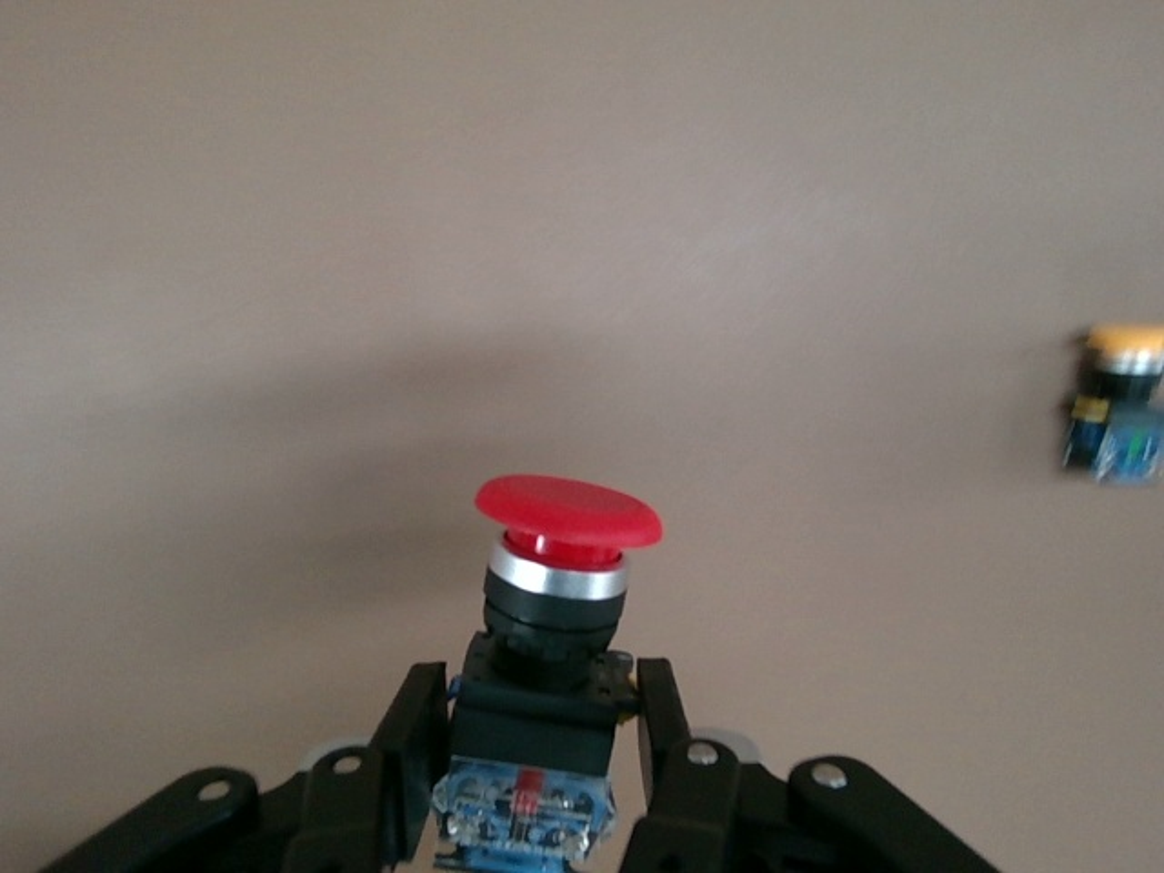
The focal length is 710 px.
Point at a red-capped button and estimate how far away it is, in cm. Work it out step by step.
Position in the image: (564, 522)
Opposite edges: (475, 502), (654, 543)
Span in pixels = √((654 − 475)² + (543 − 502)²) = 184 px
Actual span ≈ 3.9 cm
Distance from the camera = focal length × actual span ÷ span in pixels = 710 × 3.9 ÷ 184 = 15.0 cm
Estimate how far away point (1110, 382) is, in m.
0.358
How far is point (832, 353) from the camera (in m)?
0.373
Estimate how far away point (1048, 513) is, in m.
0.392
